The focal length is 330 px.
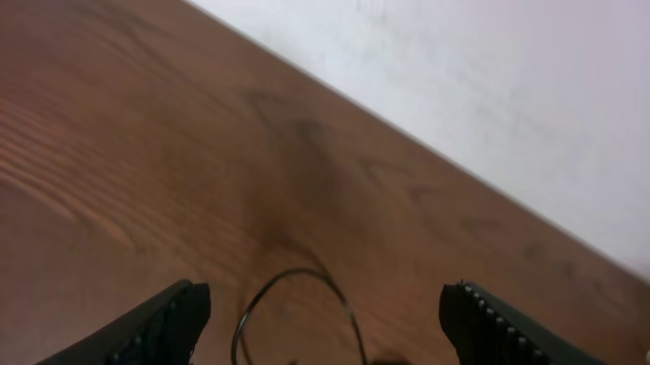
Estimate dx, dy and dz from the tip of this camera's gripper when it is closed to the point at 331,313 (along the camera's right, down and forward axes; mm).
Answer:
(6, 122, 297)

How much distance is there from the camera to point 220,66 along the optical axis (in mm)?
477

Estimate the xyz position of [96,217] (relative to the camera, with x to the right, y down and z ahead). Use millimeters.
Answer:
(-238, 36, 338)

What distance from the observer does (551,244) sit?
1.979 feet

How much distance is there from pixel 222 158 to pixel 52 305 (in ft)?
0.727

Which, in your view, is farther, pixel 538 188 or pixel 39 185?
pixel 538 188

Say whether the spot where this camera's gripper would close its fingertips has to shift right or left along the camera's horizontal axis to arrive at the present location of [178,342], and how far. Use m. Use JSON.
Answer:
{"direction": "left", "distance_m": 0.038}

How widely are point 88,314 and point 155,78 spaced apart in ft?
0.946

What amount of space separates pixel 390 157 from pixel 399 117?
2.86 inches

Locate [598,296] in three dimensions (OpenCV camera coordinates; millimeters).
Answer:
(495, 208, 595)

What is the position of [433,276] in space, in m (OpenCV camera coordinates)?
(0.151, 0.134, 0.471)

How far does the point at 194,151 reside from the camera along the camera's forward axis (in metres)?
0.408

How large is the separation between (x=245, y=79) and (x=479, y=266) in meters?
0.458

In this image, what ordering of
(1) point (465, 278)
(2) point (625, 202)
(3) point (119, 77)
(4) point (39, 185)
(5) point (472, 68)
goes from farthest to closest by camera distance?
(2) point (625, 202), (1) point (465, 278), (5) point (472, 68), (3) point (119, 77), (4) point (39, 185)

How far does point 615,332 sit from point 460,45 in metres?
0.574

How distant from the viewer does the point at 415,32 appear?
0.426m

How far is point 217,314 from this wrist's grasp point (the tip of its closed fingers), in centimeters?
29.4

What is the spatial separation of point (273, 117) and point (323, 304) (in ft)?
0.868

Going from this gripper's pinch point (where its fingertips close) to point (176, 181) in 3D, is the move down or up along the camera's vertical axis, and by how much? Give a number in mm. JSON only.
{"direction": "up", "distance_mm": 35}

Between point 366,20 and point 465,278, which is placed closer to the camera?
point 366,20

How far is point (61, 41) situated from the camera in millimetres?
400

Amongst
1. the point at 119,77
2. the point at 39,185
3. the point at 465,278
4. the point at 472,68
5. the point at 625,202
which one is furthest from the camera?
the point at 625,202

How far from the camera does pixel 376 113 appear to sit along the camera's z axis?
55.7 cm

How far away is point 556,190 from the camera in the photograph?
56.3 centimetres

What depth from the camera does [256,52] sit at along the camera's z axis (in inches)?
20.24

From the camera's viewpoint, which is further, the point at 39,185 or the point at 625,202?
the point at 625,202

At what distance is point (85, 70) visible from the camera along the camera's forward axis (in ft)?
1.300
